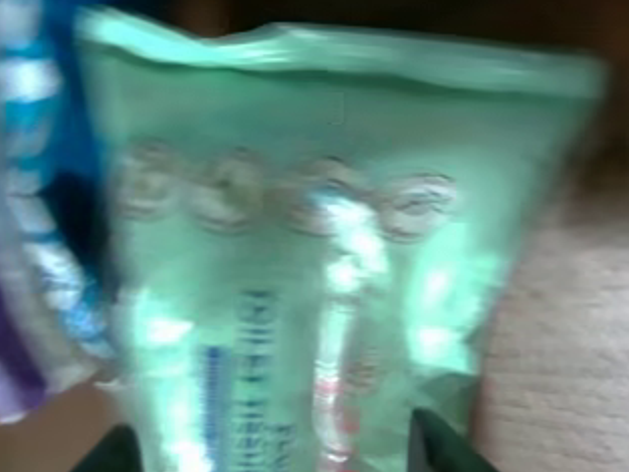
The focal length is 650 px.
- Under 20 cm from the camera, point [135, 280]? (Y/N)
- Y.
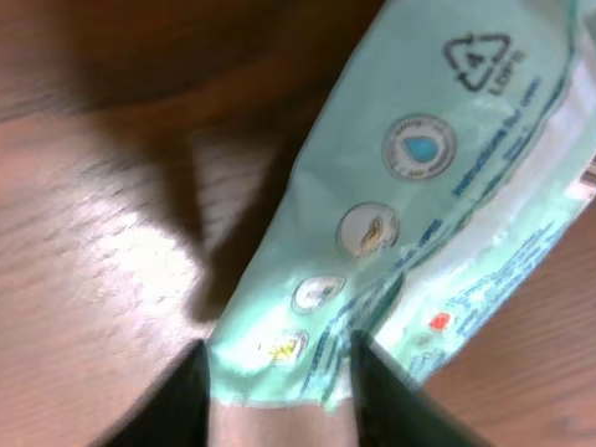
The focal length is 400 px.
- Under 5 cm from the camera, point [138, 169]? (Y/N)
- N.
